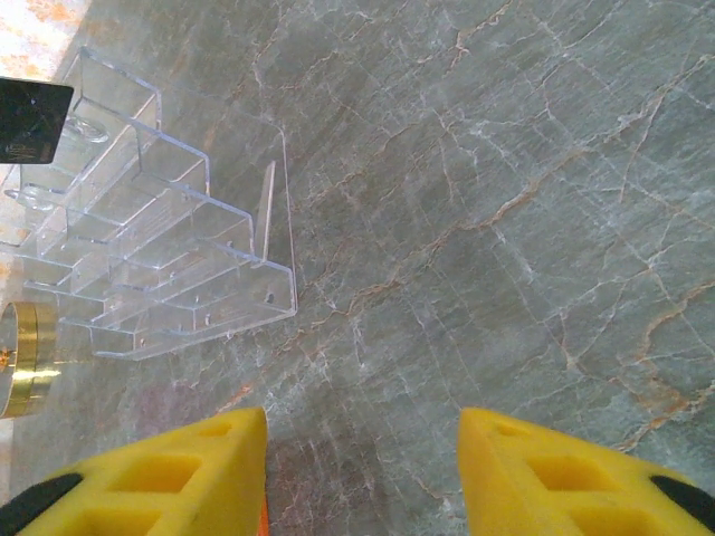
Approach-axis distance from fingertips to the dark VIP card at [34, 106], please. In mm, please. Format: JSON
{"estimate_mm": 134}
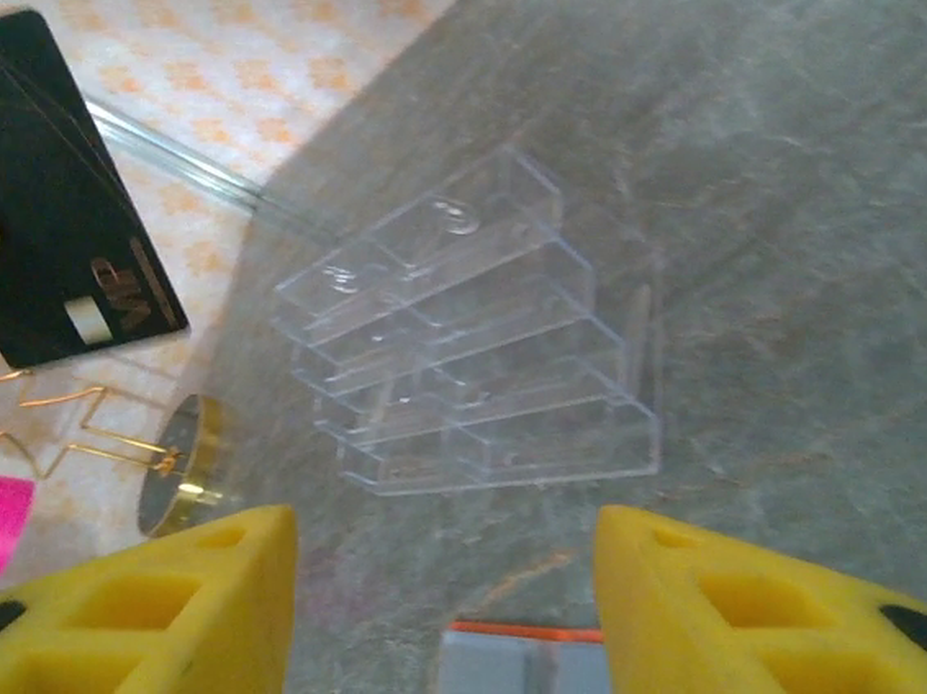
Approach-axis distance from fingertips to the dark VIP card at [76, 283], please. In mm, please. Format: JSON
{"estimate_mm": 83}
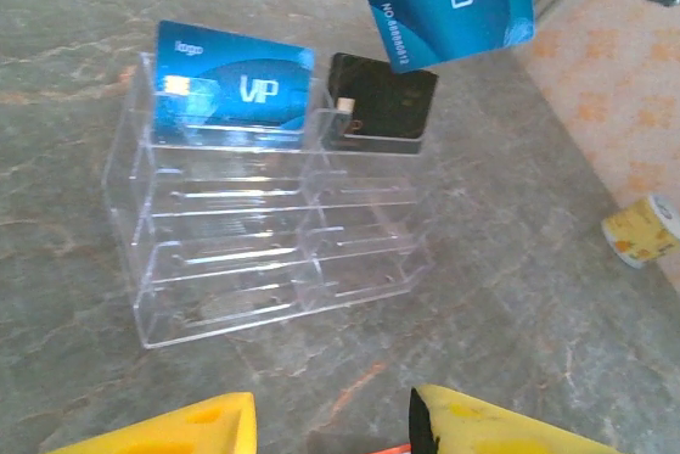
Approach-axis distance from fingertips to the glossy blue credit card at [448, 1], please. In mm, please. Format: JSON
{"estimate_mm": 109}
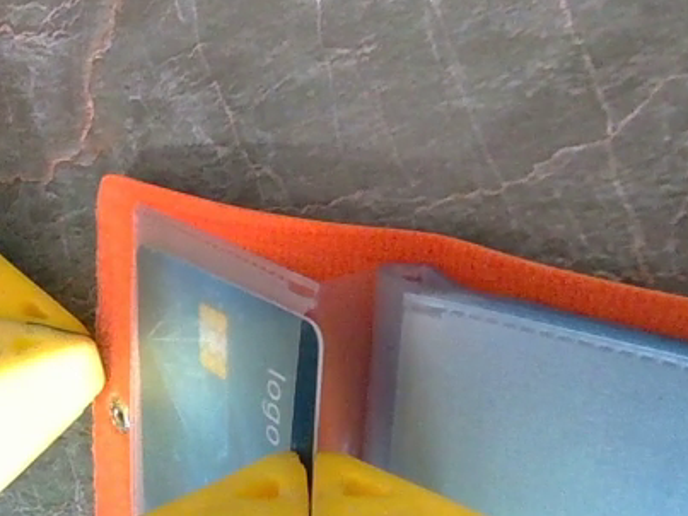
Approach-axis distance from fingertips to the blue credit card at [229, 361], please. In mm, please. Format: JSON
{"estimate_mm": 17}
